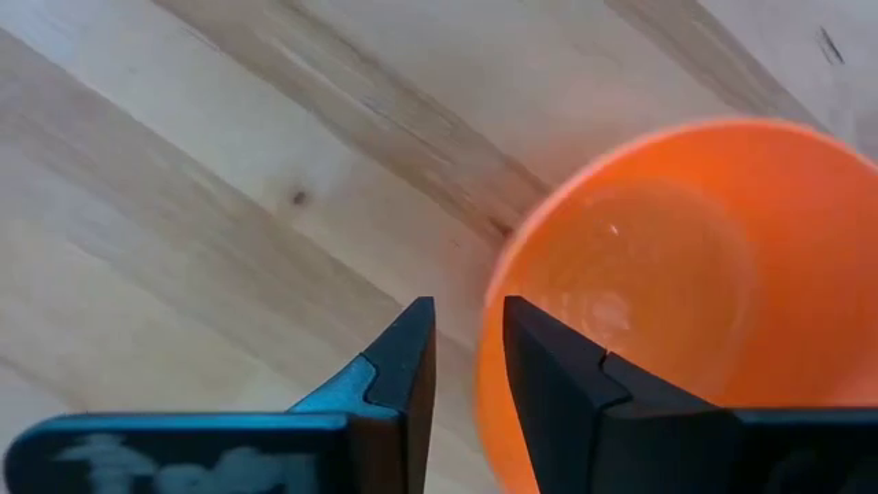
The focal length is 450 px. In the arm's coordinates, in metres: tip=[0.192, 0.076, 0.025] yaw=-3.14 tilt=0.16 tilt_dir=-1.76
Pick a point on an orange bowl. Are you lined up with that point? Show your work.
Orange bowl: pixel (659, 275)
Where the gripper would land: (465, 277)
Gap right in the picture ≈ 0.063 m
Gap up in the picture ≈ 0.002 m
Picture right, in the arm's axes = (cos(yaw), sin(yaw)) = (cos(-3.14), sin(-3.14)) = (-1.000, -0.002)
Picture up, in the arm's axes = (-sin(yaw), cos(yaw)) = (0.002, -1.000)
Move = gap right * picture right + gap up * picture up = 0.063 * (-1.000, -0.002) + 0.002 * (0.002, -1.000) = (-0.063, -0.002) m
New position = tip + move = (0.192, 0.076) + (-0.063, -0.002) = (0.129, 0.074) m
Distance to move = sqrt((-0.063)^2 + (-0.002)^2) = 0.063 m
Lined up (within 0.02 m)? 0.063 >= 0.02, so no
